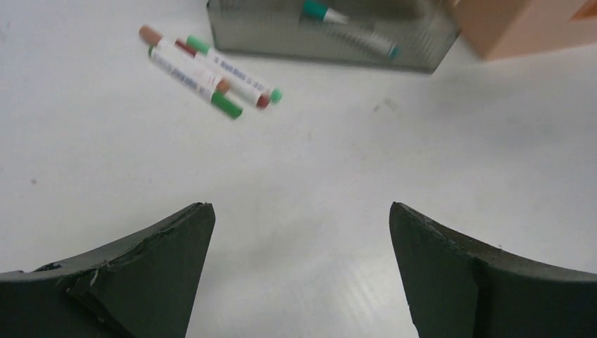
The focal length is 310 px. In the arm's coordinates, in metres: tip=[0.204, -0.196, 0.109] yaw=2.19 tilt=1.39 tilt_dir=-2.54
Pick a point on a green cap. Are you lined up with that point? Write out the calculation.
Green cap: at (196, 44)
Spot straight below the gripper: (287, 257)
Offset right in the image ≈ -0.104 m
Offset up in the image ≈ 0.214 m
Image right, in the arm's axes = (cos(yaw), sin(yaw)) = (cos(2.19), sin(2.19)) = (-0.580, 0.814)
Image up, in the arm's axes = (-sin(yaw), cos(yaw)) = (-0.814, -0.580)
Move = offset right × image right + offset up × image up = -0.104 × (-0.580, 0.814) + 0.214 × (-0.814, -0.580) = (-0.114, -0.209) m
Goal = tip + move = (0.204, -0.196) + (-0.114, -0.209) = (0.090, -0.405) m
Length of the move = √((-0.114)² + (-0.209)²) = 0.238 m
Lined up (within 0.02 m)? 0.238 ≥ 0.02, so no
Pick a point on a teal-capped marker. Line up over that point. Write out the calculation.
Teal-capped marker: at (245, 82)
Spot straight below the gripper: (287, 257)
Offset right in the image ≈ -0.048 m
Offset up in the image ≈ 0.167 m
Image right, in the arm's axes = (cos(yaw), sin(yaw)) = (cos(2.19), sin(2.19)) = (-0.580, 0.814)
Image up, in the arm's axes = (-sin(yaw), cos(yaw)) = (-0.814, -0.580)
Move = offset right × image right + offset up × image up = -0.048 × (-0.580, 0.814) + 0.167 × (-0.814, -0.580) = (-0.108, -0.136) m
Goal = tip + move = (0.204, -0.196) + (-0.108, -0.136) = (0.096, -0.332) m
Length of the move = √((-0.108)² + (-0.136)²) = 0.174 m
Lined up already (within 0.02 m)? 0.174 ≥ 0.02, so no
